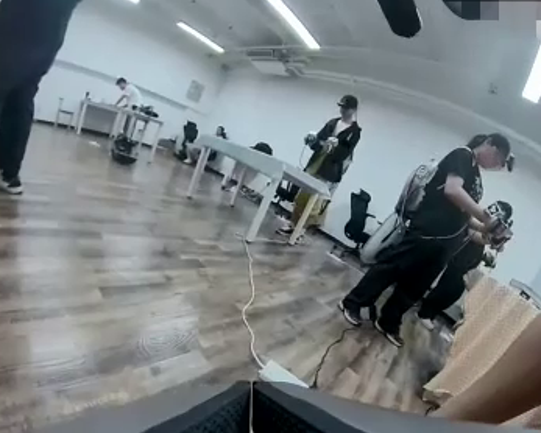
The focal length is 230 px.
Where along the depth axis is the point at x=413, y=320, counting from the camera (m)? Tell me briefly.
2.32 m from the camera.
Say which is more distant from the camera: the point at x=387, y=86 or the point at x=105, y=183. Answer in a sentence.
That would be the point at x=387, y=86.
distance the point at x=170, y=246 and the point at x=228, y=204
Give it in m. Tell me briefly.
About 2.03 m apart.
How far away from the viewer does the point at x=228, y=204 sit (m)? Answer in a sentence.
That's 3.36 m.
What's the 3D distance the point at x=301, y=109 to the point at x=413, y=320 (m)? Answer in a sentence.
I get 4.67 m.
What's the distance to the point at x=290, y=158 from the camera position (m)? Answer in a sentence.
Its depth is about 5.22 m.
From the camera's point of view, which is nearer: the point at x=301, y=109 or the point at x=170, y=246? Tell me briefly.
The point at x=170, y=246, it seems.
